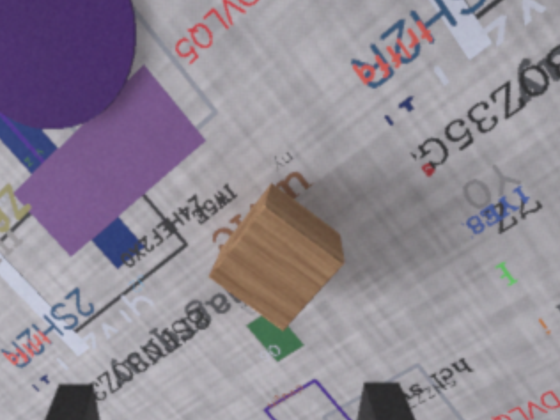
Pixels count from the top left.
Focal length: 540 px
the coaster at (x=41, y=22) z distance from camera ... 23.9 cm.
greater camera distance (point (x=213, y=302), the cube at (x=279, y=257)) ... Point (x=213, y=302).
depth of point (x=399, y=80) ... 24.4 cm.
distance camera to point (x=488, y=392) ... 28.1 cm.
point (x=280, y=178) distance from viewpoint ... 25.7 cm.
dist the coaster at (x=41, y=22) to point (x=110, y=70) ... 3.6 cm.
